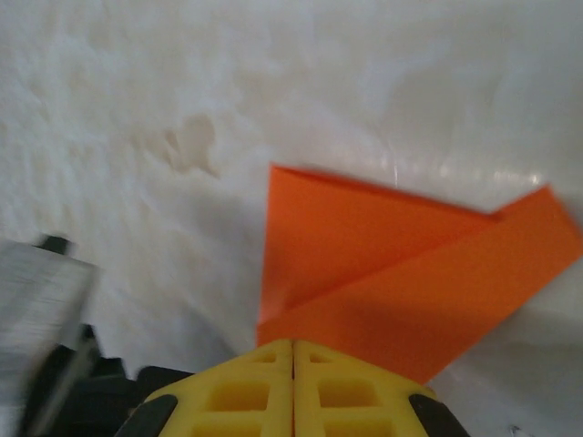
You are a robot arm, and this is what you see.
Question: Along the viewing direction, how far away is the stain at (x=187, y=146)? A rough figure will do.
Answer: The stain at (x=187, y=146) sits about 17 cm away.

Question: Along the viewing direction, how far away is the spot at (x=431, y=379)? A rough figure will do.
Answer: The spot at (x=431, y=379) sits about 10 cm away.

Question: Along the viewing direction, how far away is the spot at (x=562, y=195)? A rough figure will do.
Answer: The spot at (x=562, y=195) sits about 8 cm away.

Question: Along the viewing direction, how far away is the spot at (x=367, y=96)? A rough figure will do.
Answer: The spot at (x=367, y=96) sits about 11 cm away.

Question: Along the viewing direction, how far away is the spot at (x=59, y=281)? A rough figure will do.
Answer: The spot at (x=59, y=281) sits about 9 cm away.

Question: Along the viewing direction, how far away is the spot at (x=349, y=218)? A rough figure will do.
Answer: The spot at (x=349, y=218) sits about 11 cm away.

